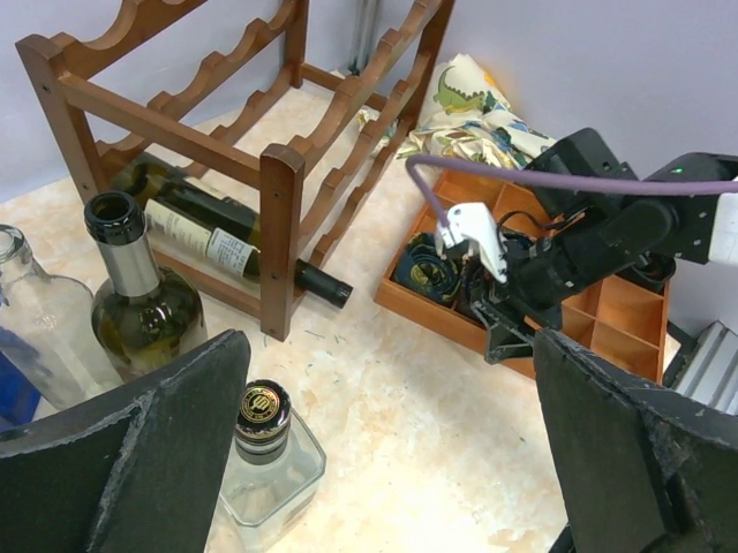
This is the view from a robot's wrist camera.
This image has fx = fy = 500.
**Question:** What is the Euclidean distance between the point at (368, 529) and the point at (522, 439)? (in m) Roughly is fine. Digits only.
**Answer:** 0.20

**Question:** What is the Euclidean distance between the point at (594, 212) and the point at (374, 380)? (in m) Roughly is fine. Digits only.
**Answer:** 0.29

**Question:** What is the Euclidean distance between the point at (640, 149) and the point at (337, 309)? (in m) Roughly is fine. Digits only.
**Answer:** 0.46

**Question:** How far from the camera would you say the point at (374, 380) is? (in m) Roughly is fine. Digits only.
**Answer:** 0.56

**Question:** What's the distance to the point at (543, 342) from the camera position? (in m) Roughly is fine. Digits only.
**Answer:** 0.14

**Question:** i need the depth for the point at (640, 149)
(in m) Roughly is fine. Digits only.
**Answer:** 0.66

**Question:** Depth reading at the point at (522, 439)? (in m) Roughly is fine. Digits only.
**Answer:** 0.55

